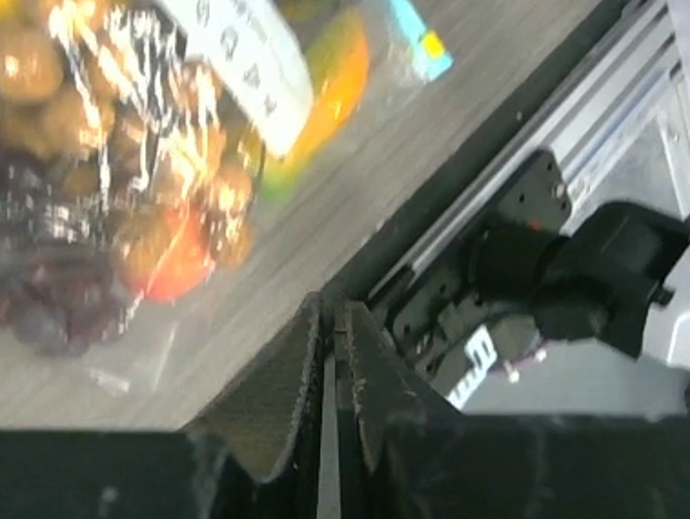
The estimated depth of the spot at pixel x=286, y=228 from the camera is 0.42 m.
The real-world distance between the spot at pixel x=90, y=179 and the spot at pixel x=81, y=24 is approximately 0.06 m.
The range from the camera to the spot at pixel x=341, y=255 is 0.45 m.
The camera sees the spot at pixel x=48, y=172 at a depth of 0.27 m.
